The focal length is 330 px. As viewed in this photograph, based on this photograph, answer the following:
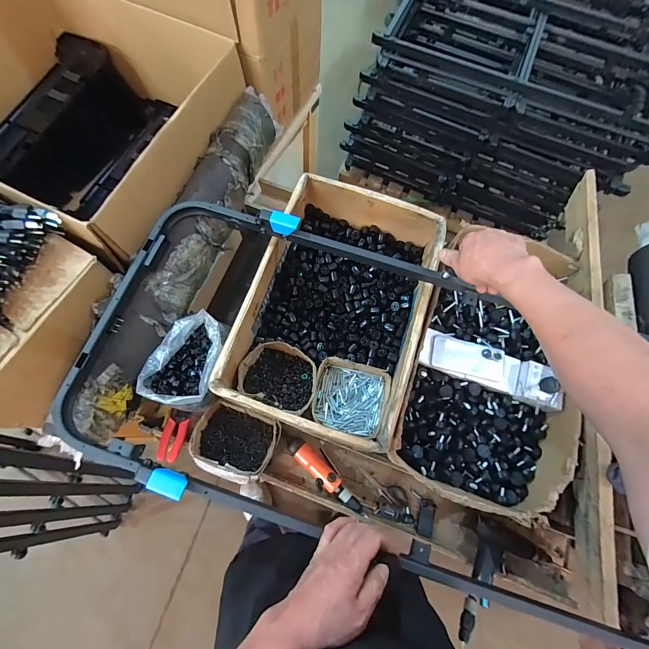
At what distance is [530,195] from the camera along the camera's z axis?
1687 mm

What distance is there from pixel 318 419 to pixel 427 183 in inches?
56.13

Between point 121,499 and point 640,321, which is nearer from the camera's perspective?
point 640,321

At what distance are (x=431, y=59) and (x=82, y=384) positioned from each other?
148.0cm

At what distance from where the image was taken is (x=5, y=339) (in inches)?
21.85

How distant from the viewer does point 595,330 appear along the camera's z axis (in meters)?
0.335

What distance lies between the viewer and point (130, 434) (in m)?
0.712

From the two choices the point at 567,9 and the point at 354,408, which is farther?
the point at 567,9

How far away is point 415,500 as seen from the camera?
0.749m

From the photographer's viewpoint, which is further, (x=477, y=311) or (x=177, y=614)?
(x=177, y=614)

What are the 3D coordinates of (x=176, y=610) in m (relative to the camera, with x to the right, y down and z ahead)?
(-0.534, 1.031, 1.180)

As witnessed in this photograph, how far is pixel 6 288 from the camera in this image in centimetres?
57.2

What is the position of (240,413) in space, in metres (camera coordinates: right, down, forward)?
(-0.193, 0.204, 0.748)

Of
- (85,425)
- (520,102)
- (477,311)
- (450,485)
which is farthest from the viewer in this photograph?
(520,102)

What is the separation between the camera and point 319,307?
775 mm

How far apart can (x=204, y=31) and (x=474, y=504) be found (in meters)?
1.465

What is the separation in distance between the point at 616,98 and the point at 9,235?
222.7 cm

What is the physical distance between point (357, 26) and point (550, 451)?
7.678 feet

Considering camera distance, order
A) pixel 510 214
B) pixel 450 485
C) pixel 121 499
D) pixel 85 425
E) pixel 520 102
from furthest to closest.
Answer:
pixel 510 214 → pixel 121 499 → pixel 520 102 → pixel 450 485 → pixel 85 425

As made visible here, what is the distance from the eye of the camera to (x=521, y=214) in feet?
5.158

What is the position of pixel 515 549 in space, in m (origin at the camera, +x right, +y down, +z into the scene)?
(0.414, 0.488, 0.709)

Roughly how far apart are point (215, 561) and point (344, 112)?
7.939 feet

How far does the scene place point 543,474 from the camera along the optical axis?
2.185ft
